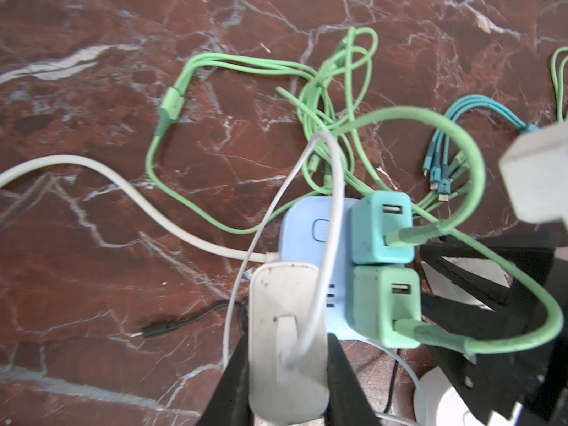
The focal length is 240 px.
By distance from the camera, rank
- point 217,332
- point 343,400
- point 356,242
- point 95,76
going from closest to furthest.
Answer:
point 343,400 < point 356,242 < point 217,332 < point 95,76

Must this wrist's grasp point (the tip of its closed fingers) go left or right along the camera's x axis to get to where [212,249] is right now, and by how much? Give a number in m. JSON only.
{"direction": "left", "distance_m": 0.058}

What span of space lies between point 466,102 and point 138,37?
0.333 meters

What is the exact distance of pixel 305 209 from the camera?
18.2 cm

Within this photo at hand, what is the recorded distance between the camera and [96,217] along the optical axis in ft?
0.620

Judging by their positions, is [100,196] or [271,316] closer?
[271,316]

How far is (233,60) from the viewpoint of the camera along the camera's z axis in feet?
0.746

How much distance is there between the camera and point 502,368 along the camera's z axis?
10.7 centimetres

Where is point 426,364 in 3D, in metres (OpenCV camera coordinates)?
(0.124, 0.123, 0.204)

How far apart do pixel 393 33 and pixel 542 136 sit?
0.245 metres

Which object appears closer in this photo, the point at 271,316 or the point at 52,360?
the point at 271,316

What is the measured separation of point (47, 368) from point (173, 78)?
226mm

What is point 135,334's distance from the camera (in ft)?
0.579

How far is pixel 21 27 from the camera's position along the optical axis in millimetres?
206

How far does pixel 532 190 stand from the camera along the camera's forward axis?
8.5cm

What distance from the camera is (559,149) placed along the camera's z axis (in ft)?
0.244

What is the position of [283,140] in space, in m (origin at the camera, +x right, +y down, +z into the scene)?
(0.000, -0.063, 0.222)

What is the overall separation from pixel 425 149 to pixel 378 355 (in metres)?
0.192

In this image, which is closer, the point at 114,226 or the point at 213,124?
the point at 114,226

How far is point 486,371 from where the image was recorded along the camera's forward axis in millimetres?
116

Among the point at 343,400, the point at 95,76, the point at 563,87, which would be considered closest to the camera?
the point at 343,400

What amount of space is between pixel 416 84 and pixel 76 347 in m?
0.373

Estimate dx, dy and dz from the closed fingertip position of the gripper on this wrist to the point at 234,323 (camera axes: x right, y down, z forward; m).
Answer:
(-0.041, 0.030, 0.094)

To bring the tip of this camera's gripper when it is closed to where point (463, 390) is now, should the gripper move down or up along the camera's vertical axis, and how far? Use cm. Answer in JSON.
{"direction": "down", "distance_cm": 4.5}

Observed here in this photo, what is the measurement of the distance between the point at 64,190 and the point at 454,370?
29.4 centimetres

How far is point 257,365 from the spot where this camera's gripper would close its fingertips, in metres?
0.022

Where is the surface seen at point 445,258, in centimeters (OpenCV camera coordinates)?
(13.1, 3.5, 19.0)
